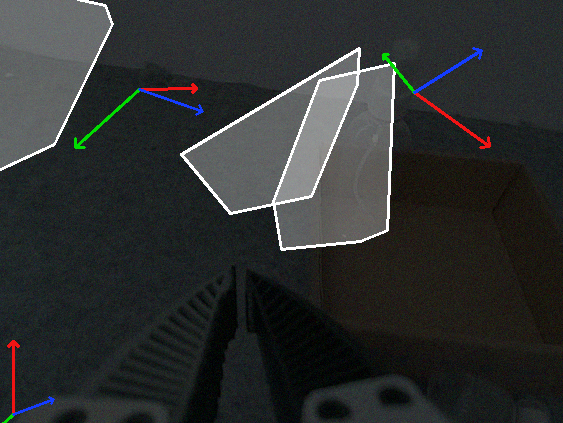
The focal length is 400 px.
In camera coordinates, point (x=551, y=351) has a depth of 19.9 centimetres.
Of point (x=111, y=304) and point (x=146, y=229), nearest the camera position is point (x=111, y=304).
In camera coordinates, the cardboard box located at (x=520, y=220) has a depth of 30.0 centimetres.
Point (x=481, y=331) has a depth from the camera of 26.4 centimetres.
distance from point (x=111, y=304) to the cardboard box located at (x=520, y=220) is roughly 29.8 centimetres
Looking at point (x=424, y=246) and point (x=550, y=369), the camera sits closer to point (x=550, y=369).
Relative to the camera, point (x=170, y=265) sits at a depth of 28.4 centimetres.
